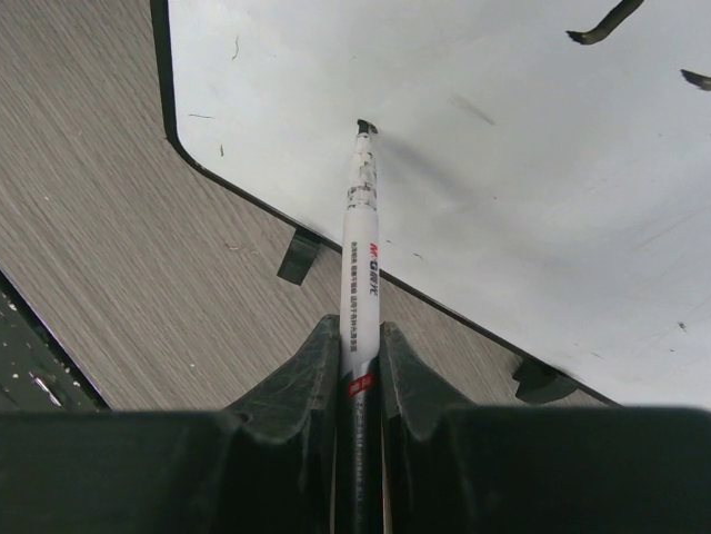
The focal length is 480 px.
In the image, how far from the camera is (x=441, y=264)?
20.2 centimetres

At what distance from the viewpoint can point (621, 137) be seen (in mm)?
118

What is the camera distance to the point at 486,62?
0.118 m

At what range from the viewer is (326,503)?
0.281ft

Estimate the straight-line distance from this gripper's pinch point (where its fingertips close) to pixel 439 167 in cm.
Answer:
5.8

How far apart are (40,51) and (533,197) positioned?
24.1cm

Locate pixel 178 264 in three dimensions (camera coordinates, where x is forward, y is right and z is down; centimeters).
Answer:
(25.9, -9.4, -0.1)

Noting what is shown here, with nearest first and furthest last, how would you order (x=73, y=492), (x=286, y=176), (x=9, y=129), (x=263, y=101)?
(x=73, y=492), (x=263, y=101), (x=286, y=176), (x=9, y=129)

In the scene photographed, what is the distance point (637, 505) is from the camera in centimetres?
3.0

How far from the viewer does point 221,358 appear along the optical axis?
0.891ft

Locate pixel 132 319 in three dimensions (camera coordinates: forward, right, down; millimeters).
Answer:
(268, -123, 29)

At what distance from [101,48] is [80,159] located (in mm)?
55

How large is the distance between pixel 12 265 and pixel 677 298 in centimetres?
31.2

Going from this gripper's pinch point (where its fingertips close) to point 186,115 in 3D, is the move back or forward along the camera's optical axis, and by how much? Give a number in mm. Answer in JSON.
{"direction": "forward", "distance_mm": 43}

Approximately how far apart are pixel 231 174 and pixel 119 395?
6.12 inches

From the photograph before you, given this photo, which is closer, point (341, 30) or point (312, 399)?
point (312, 399)

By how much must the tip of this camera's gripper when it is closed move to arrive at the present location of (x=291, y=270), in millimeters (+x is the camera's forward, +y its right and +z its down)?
(80, -32, -18)

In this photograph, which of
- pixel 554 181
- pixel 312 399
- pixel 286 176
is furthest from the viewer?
pixel 286 176

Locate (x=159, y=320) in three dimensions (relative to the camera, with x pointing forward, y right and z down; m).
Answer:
(0.268, -0.108, 0.030)

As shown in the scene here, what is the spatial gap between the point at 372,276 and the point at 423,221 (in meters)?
0.063

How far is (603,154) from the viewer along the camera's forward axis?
124mm

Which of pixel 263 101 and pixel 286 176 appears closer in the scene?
pixel 263 101

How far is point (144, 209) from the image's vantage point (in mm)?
253

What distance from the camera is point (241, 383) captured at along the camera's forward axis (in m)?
0.275

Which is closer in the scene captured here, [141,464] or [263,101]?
[141,464]

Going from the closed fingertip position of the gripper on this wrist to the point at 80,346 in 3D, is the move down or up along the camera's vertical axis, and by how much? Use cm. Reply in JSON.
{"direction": "down", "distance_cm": 2.5}

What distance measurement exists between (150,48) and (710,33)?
0.228 metres
